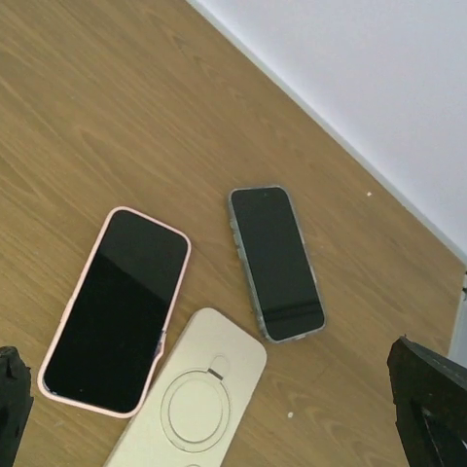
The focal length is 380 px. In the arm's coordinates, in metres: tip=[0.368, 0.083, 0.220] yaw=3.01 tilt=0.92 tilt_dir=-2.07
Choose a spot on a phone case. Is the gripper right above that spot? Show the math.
Phone case: at (45, 391)
Where the gripper would land: (91, 379)
Offset right in the image ≈ -0.029 m
Offset up in the image ≈ -0.008 m
Image right, in the arm's axes = (cos(yaw), sin(yaw)) = (cos(3.01), sin(3.01)) = (-0.991, 0.131)
Image up, in the arm's axes = (-sin(yaw), cos(yaw)) = (-0.131, -0.991)
Move = offset right · image right + offset up · image up = -0.029 · (-0.991, 0.131) + (-0.008) · (-0.131, -0.991) = (0.030, 0.004) m
Goal = tip + move = (0.368, 0.083) + (0.030, 0.004) = (0.398, 0.087) m
Length of the move = √(0.030² + 0.004²) = 0.030 m
Lined up (within 0.02 m)? 0.030 ≥ 0.02, so no
